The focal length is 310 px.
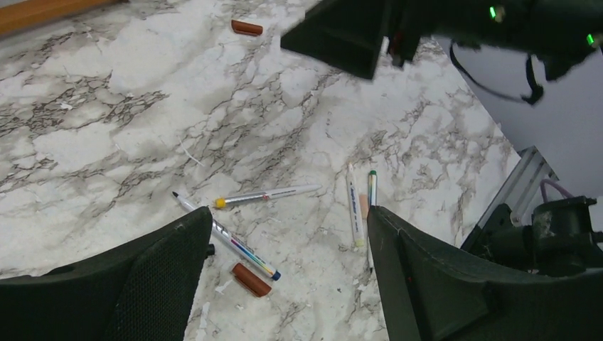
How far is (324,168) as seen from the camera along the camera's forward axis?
1.293 ft

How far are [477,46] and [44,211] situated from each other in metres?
0.36

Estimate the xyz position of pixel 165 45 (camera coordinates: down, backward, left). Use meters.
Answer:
(-0.148, -0.351, 0.159)

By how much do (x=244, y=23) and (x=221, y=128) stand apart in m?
0.16

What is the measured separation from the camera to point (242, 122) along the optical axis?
362 mm

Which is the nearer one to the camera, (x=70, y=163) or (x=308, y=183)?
(x=70, y=163)

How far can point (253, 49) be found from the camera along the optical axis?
40.7cm

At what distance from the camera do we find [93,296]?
0.07m

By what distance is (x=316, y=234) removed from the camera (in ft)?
1.17

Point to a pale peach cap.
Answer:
[363,204]

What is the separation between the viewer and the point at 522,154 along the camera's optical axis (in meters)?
0.65

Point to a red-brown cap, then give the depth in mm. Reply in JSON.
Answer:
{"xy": [251, 280], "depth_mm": 296}

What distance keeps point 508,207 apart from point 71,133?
0.64 m

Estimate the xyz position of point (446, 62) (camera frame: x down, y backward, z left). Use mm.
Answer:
(-229, -624, -289)

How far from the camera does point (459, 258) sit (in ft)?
0.27

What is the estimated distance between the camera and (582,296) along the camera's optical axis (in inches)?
1.60

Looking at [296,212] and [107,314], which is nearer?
[107,314]

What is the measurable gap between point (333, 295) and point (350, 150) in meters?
0.19

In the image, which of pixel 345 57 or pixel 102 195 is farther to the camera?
pixel 102 195
